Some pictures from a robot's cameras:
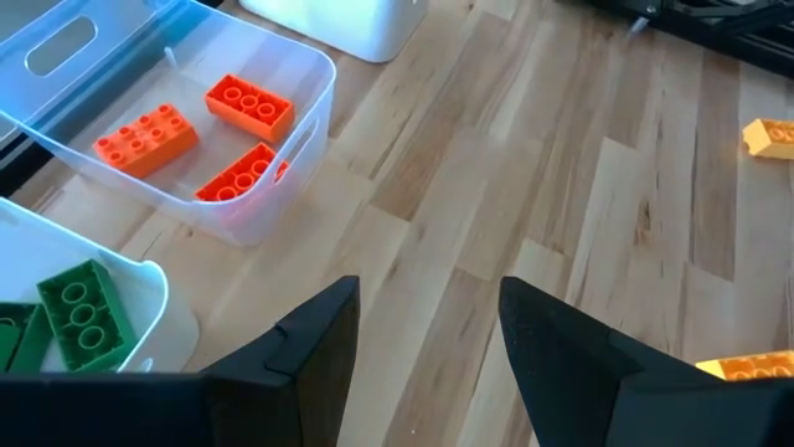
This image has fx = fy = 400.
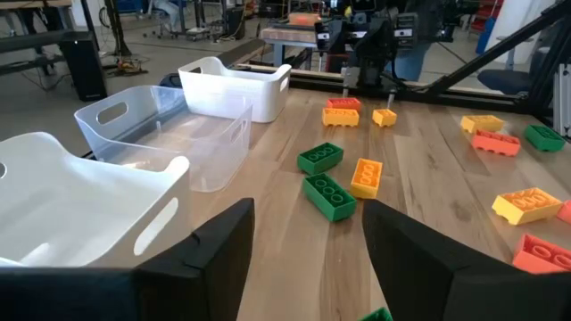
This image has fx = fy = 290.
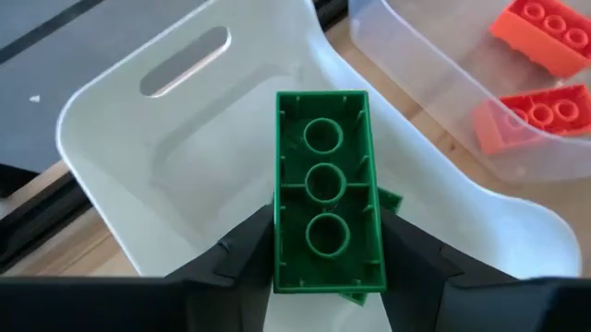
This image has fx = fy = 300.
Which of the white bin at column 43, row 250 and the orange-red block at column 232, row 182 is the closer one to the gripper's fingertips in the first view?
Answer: The orange-red block
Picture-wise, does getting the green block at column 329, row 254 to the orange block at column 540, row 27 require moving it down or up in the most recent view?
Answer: Up
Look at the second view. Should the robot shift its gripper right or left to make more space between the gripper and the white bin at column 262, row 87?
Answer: Right
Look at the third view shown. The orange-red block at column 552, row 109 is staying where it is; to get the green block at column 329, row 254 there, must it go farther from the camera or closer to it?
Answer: Farther
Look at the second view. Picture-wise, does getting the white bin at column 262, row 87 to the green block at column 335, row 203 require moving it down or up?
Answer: Down
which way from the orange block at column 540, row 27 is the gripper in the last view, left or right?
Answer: Left
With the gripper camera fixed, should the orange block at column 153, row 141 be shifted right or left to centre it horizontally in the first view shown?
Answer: Right
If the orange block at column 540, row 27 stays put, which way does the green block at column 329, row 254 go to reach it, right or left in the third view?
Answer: Right
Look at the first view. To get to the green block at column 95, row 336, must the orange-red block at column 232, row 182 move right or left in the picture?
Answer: Left
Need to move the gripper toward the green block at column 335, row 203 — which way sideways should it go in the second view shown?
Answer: Right
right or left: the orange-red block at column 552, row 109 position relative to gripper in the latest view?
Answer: Right
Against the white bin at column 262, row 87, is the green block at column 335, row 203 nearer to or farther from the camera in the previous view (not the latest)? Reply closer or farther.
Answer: Closer
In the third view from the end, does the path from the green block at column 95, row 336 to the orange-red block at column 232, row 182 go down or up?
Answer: Up
